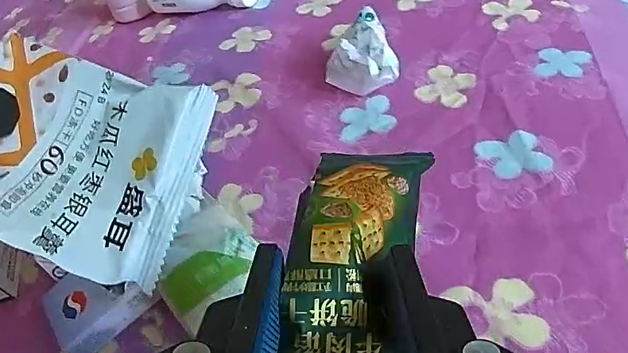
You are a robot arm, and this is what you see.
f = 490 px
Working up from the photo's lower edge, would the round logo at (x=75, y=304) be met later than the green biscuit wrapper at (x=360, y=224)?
no
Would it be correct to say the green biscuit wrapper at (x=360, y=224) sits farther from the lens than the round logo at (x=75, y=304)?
no
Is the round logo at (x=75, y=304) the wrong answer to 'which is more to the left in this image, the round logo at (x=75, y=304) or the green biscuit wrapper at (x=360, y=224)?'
no
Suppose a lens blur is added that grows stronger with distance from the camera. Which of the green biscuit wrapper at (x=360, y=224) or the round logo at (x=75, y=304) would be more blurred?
the round logo
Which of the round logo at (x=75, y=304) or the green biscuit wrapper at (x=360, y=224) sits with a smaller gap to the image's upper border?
the green biscuit wrapper
